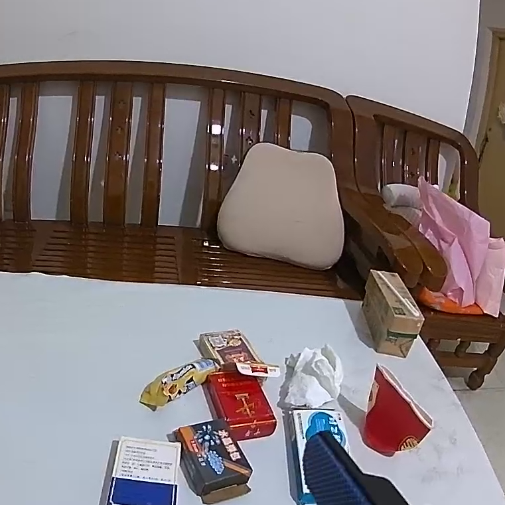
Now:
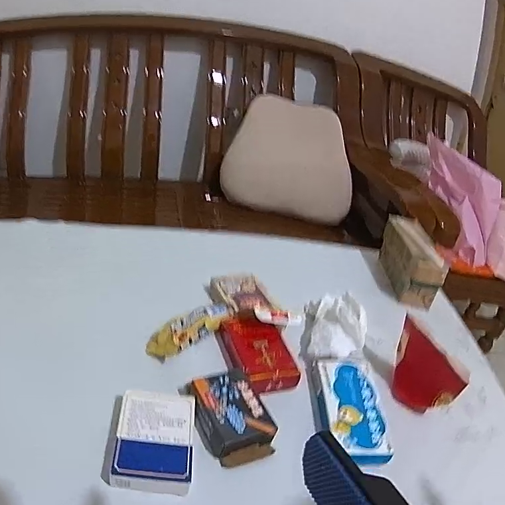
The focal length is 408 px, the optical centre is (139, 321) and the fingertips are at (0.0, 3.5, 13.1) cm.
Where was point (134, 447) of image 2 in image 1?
[126, 485]
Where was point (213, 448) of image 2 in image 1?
[196, 487]
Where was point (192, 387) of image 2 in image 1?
[178, 434]
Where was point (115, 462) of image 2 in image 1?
[110, 498]
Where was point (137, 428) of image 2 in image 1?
[129, 469]
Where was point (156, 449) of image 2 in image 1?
[145, 487]
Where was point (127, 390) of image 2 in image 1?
[122, 436]
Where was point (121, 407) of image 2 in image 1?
[117, 450]
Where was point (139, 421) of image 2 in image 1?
[131, 463]
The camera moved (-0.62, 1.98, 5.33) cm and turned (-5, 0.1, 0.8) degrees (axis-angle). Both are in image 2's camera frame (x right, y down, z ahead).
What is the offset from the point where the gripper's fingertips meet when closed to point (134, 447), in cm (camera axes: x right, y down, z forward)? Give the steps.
In image 1: (126, 485)
Lens distortion: small
Without the rotation = (126, 485) rotated by (5, -0.1, -0.8) degrees = (128, 445)
Shift in x = 128 - 134 = -6 px, too small to triangulate
Depth ≈ 30.0 cm
Right of the camera ≈ -0.4 cm
Down from the camera ≈ 9.6 cm
From the fingertips = (right, down, depth) - fingertips = (-0.4, 9.6, 30.0) - (0.0, 3.5, 13.1) = (-0.4, 6.1, 16.9) cm
Is that point where the fingertips would close? no
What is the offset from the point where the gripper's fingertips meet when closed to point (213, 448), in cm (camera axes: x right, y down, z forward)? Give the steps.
In image 1: (196, 487)
Lens distortion: large, but it has little effect on this depth
Without the rotation = (196, 487) rotated by (5, -0.1, -0.8) degrees = (196, 446)
Shift in x = 196 - 213 = -17 px
Pixels from centre = 196 - 139 = 57 px
Depth = (focal length * move right - pixels from centre * move ahead) / shift = (408 * (-0.62) - 57 * 5.33) / (-17) = (-252.96 - 303.81) / (-17) = -556.77 / (-17) = 32.8 cm
Right of the camera ≈ 6.2 cm
Down from the camera ≈ 10.7 cm
From the fingertips = (right, down, depth) - fingertips = (6.2, 10.7, 32.8) - (0.0, 3.5, 13.1) = (6.2, 7.2, 19.7) cm
Is that point where the fingertips would close? no
